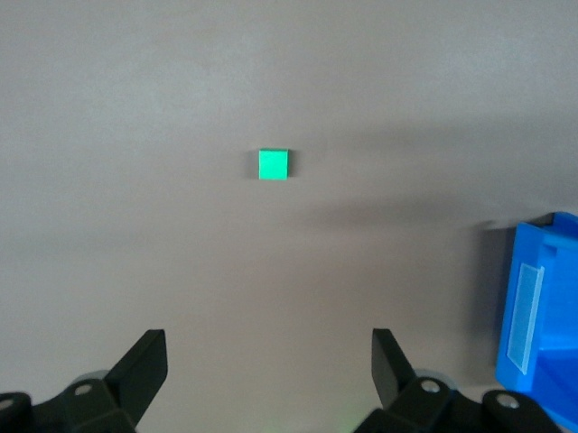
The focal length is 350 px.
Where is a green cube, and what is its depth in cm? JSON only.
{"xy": [274, 160], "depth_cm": 43.6}
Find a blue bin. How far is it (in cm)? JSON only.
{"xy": [526, 364], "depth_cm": 45.7}
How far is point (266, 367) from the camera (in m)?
0.56
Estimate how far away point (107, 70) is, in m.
0.43
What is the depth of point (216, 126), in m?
0.45
